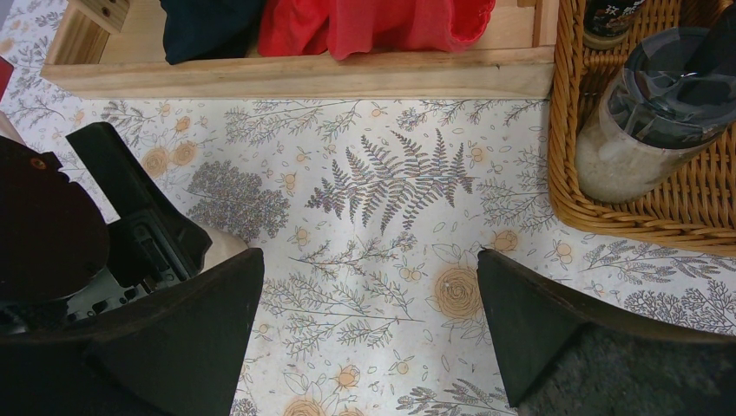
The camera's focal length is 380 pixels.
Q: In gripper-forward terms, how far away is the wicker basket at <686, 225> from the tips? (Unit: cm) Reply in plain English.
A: In the pointing direction, the distance still to close between the jaws and the wicker basket at <686, 225> is 5.7 centimeters.
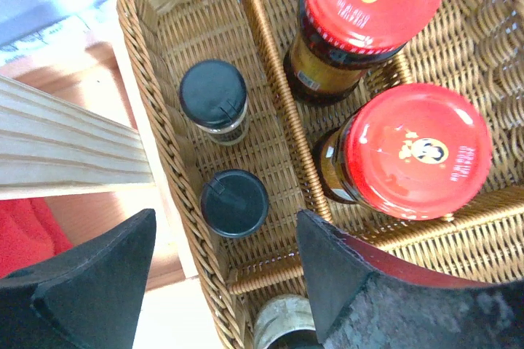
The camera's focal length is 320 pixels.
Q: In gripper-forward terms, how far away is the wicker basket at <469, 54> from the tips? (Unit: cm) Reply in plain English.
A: In the pointing direction, the distance still to close between the jaws and the wicker basket at <469, 54> is 17.5 centimeters.
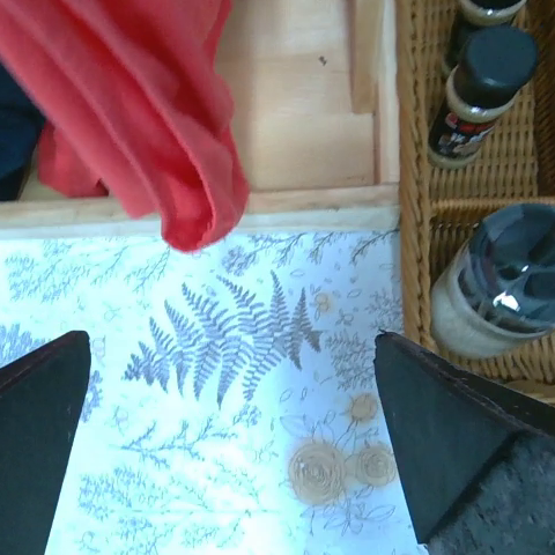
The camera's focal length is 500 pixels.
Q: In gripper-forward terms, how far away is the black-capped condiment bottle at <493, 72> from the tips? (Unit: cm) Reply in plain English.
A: In the pointing direction, the distance still to close between the jaws and the black-capped condiment bottle at <493, 72> is 17.7 centimeters.
